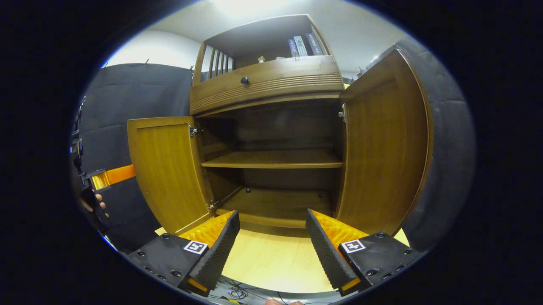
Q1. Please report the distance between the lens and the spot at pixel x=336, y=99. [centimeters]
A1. It's roughly 35 cm from the lens.

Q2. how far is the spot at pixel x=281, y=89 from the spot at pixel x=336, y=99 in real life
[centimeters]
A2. They're about 17 cm apart.

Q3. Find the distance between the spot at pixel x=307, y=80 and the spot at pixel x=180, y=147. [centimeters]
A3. About 51 cm apart.

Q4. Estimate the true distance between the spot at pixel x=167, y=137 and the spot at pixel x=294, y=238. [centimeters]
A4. ~70 cm

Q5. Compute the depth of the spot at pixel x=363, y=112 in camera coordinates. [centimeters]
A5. Somewhere near 20 cm.

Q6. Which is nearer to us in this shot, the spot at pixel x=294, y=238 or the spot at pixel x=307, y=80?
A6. That would be the spot at pixel x=307, y=80.

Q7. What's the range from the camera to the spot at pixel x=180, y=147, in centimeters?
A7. It's 43 cm away.

